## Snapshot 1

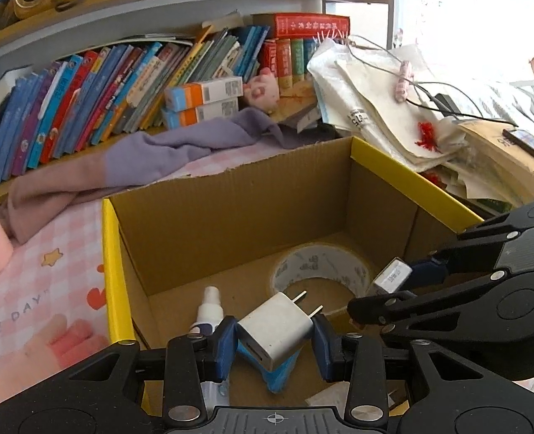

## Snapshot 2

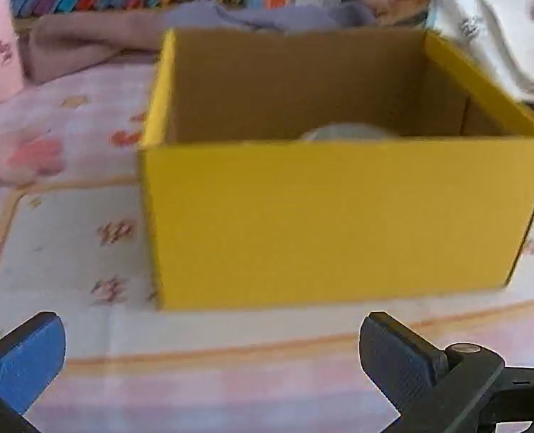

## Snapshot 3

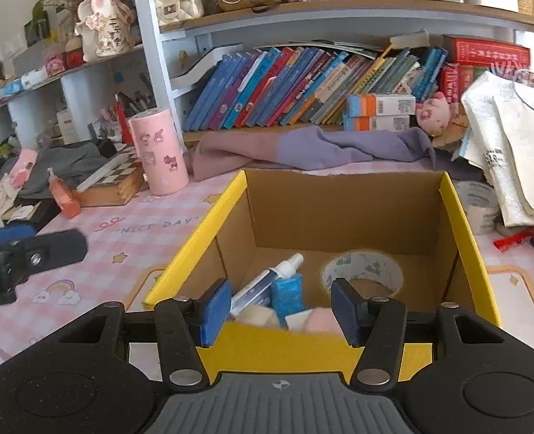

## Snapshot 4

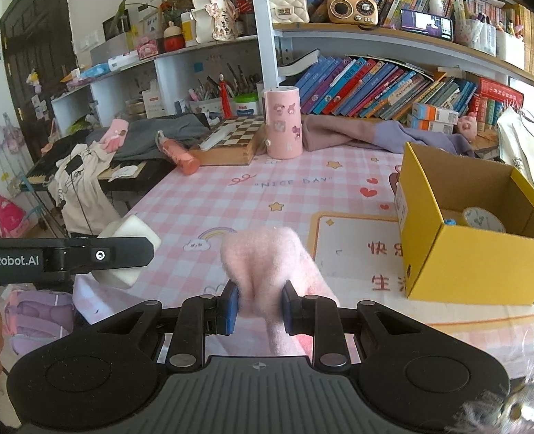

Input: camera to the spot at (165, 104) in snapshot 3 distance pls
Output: Approximately 27.0 inches
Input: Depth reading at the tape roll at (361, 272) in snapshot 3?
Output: Approximately 13.5 inches
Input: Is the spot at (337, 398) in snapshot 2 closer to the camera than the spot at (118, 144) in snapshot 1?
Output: Yep
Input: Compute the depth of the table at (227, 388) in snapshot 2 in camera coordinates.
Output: Approximately 11.1 inches
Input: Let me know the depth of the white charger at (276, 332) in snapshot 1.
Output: Approximately 5.0 inches
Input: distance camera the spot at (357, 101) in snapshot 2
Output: Approximately 18.6 inches
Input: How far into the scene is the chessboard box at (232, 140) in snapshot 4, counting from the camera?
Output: Approximately 23.1 inches
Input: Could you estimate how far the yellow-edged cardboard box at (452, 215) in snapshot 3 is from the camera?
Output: Approximately 10.3 inches
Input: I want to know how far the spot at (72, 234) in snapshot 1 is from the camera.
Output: Approximately 14.8 inches
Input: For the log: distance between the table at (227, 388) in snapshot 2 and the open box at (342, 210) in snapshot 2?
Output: Approximately 4.5 inches
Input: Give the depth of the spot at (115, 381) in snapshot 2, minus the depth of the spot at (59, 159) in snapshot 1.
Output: -9.0 inches
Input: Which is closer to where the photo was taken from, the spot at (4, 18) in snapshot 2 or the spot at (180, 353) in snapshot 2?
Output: The spot at (180, 353) in snapshot 2
